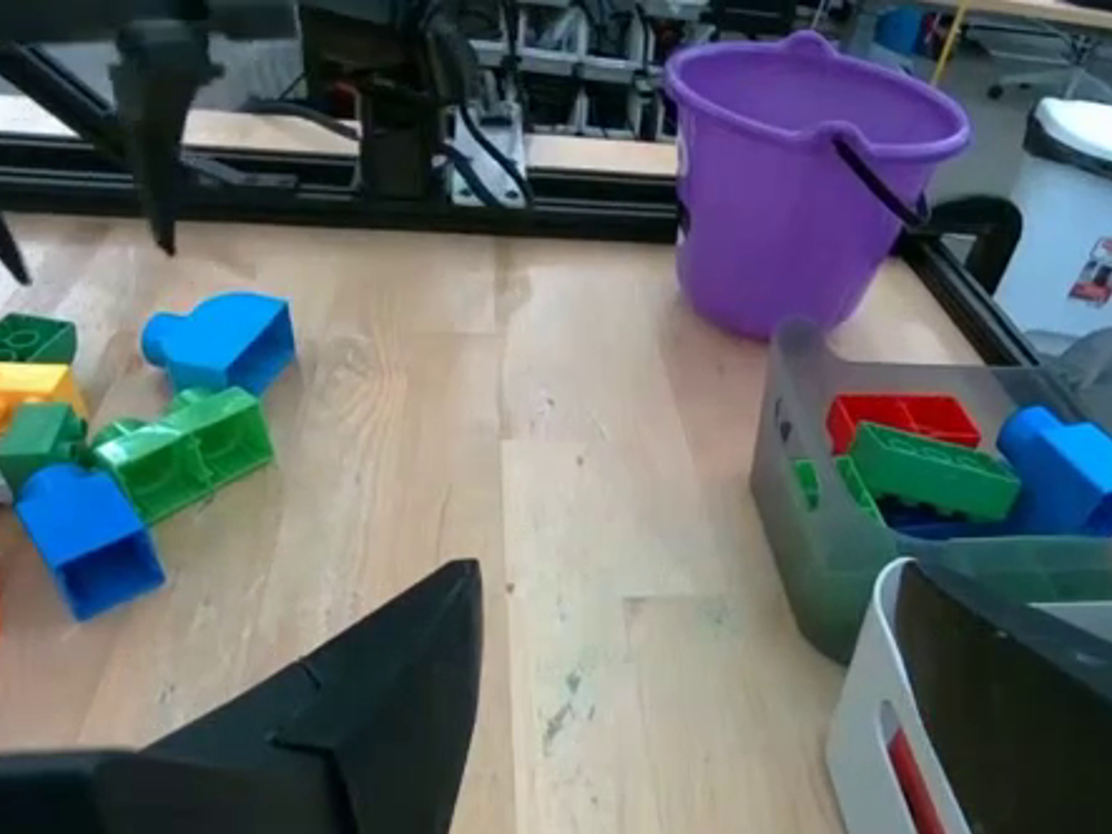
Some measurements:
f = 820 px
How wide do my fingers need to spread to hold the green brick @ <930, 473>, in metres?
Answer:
Approximately 0.027 m.
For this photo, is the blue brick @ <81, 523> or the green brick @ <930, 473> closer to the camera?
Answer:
The blue brick.
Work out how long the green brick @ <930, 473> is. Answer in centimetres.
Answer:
Approximately 6.9 cm.
